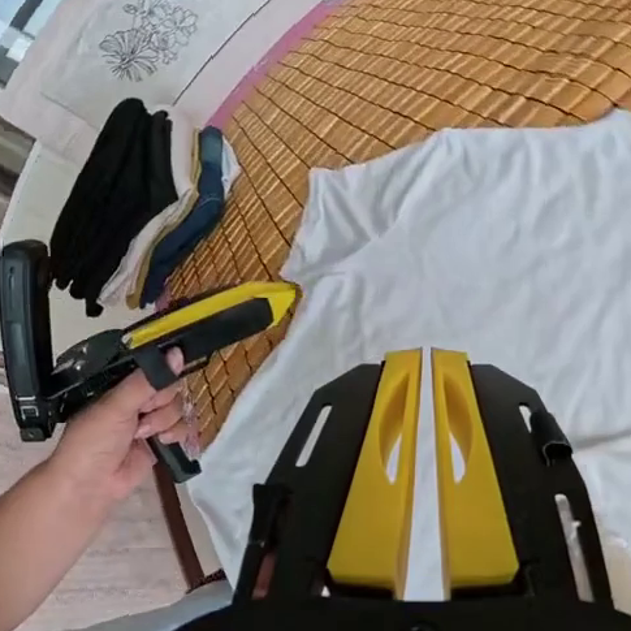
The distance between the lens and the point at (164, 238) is 58.0 centimetres.
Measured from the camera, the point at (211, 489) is 38.4 centimetres away.
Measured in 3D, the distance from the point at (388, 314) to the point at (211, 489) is 28.1 centimetres.
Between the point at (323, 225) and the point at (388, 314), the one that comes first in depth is the point at (388, 314).
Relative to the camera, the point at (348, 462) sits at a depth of 7.7 centimetres.
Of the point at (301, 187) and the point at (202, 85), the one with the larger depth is the point at (202, 85).
